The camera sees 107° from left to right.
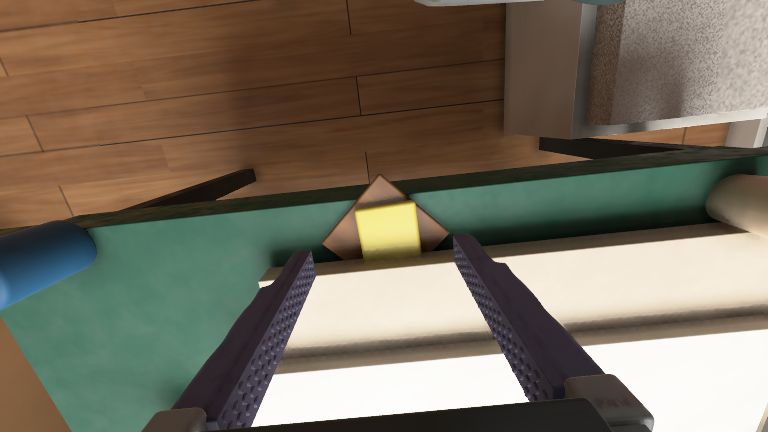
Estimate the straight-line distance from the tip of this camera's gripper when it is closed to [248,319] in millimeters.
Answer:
80

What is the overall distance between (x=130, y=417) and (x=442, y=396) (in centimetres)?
51.1

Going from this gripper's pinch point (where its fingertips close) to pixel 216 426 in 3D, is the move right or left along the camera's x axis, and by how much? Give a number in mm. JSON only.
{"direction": "left", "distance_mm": 41}

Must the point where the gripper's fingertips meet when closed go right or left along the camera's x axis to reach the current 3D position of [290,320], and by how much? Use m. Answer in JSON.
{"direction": "left", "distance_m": 0.040}

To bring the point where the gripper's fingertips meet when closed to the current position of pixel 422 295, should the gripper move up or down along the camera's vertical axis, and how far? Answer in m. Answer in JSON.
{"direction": "down", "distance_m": 0.076}

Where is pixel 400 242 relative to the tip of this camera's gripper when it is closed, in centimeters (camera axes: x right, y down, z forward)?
(2.1, 1.0, 19.6)

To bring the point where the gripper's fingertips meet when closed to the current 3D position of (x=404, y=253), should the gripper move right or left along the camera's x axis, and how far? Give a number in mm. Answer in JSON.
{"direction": "right", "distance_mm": 27}

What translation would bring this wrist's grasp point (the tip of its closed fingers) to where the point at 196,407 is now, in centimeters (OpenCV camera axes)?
(-4.7, 2.5, -9.4)

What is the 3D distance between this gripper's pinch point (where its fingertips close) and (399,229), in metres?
0.19

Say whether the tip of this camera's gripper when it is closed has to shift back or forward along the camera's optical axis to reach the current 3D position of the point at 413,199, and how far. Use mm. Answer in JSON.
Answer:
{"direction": "forward", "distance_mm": 195}

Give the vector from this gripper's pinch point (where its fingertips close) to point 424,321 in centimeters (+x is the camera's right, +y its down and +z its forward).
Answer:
(5.3, 11.3, 20.4)

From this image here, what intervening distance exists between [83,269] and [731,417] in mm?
907

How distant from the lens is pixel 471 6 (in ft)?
3.10

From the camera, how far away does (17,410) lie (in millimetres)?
1004

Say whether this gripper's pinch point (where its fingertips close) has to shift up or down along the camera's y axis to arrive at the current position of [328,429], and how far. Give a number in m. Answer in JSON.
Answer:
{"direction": "down", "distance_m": 0.017}

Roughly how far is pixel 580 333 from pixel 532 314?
0.37 meters

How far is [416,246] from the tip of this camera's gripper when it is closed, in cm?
20.3

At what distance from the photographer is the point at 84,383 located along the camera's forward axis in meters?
0.45

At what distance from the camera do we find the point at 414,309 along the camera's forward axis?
0.36 meters

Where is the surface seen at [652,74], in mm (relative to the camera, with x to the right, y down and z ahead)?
(539, -284, 576)
